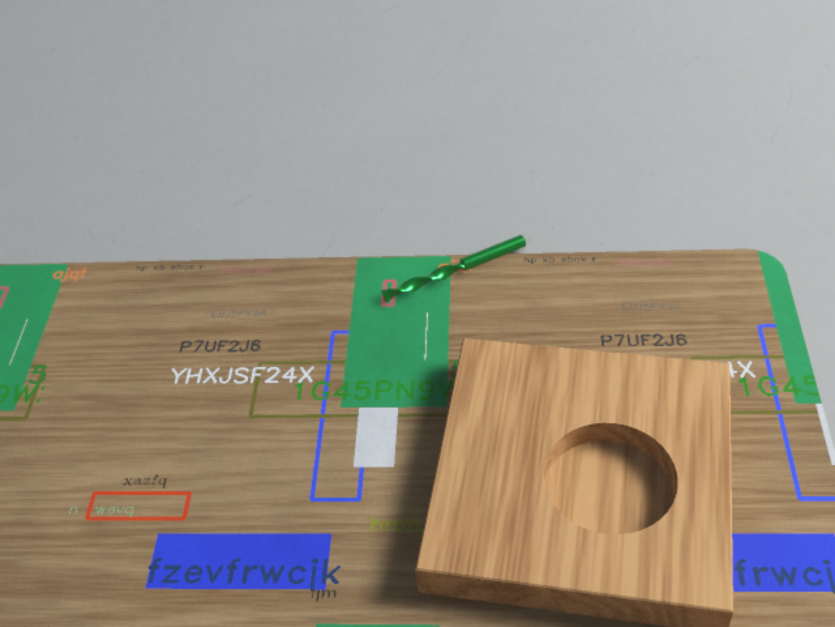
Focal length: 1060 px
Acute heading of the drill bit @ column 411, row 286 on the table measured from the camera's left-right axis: 26 deg
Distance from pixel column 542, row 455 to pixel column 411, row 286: 9.6 cm
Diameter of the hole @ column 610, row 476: 4.0 cm
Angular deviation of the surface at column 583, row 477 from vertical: 90 deg
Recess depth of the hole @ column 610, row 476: 1.0 cm
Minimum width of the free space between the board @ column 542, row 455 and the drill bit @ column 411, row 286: 3.9 cm
